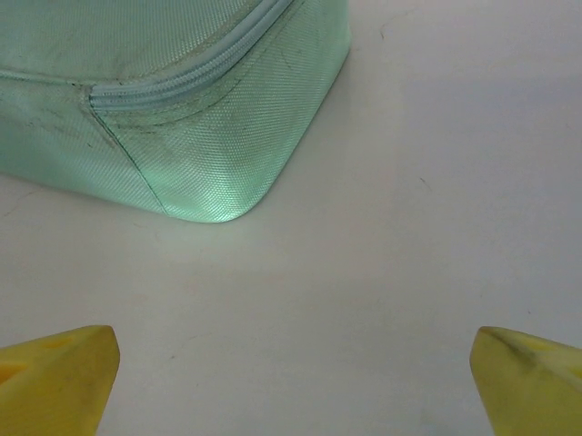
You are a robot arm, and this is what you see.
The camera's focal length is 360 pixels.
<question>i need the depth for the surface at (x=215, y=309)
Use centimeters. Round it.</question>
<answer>Roughly 17 cm.</answer>
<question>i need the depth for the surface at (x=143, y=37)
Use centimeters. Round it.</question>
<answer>Roughly 16 cm.</answer>
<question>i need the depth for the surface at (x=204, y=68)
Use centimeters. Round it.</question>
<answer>Roughly 14 cm.</answer>
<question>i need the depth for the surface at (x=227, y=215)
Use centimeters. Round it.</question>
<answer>Roughly 20 cm.</answer>
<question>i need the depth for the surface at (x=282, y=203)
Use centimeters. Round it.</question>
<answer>Roughly 21 cm.</answer>
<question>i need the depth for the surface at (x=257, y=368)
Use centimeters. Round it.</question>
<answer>Roughly 15 cm.</answer>
